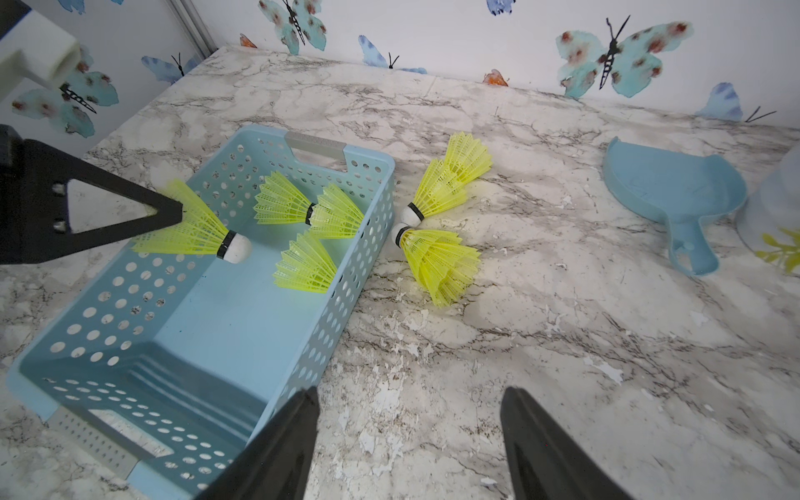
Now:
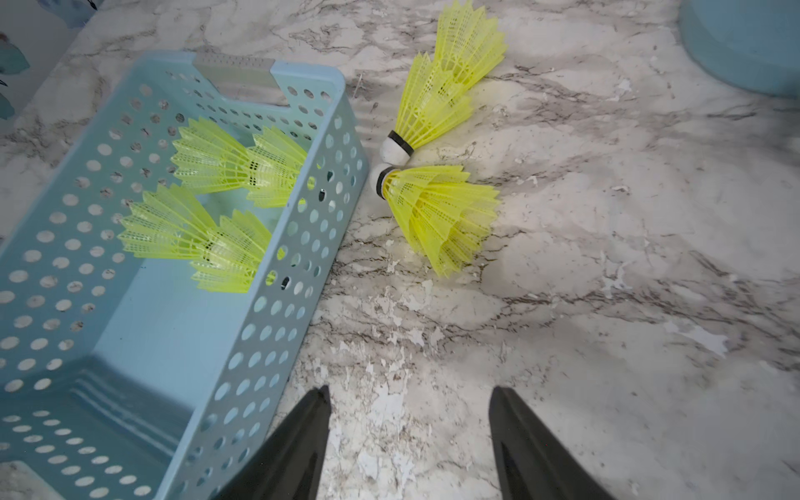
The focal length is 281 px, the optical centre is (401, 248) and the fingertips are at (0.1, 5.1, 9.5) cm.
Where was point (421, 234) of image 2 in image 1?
[426, 274]
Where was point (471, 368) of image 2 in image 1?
[451, 376]
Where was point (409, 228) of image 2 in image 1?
[418, 269]
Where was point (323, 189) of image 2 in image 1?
[371, 230]
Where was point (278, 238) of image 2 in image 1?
[342, 259]
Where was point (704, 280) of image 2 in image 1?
[610, 332]
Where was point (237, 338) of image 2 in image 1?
[311, 333]
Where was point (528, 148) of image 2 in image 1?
[502, 229]
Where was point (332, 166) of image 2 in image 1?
[377, 214]
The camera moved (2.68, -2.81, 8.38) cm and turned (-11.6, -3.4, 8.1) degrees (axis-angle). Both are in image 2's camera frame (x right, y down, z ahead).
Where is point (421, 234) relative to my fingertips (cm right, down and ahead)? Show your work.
Match in image 1: (426, 274)
Lens distortion: small, but non-square pixels can throw off triangulation
Depth by eye ~ 18.3 cm
Right of the camera = (x - centre x) * depth / focal length = (421 - 401) * 18.3 / 281 = 1.3 cm
Down from the camera = (y - centre y) * depth / focal length = (234 - 248) * 18.3 / 281 = -0.9 cm
From the fingertips = (right, down, depth) - fingertips = (1.3, -0.9, 18.3) - (0.1, 5.1, 9.5) = (1.2, -6.0, 8.8) cm
Between the fingers? no
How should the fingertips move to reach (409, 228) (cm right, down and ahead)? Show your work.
Match in image 1: (418, 269)
Lens distortion: small
Corrected for the turn = (418, 269) rotated by (11.6, 3.4, -8.1) degrees = (434, 208)
Disparity in x = 434 - 409 = 25 px
Pixels from centre = 434 - 401 = 33 px
Depth = (focal length * move right - pixels from centre * move ahead) / disparity = (281 * 2.68 - 33 * 8.38) / 25 = (753.08 - 276.54) / 25 = 476.54 / 25 = 19.1 cm
Right of the camera ~ 0.5 cm
Down from the camera ~ -1.2 cm
From the fingertips = (right, down, depth) - fingertips = (0.5, -1.2, 19.1) - (0.1, 5.1, 9.5) = (0.4, -6.3, 9.6) cm
Between the fingers? no
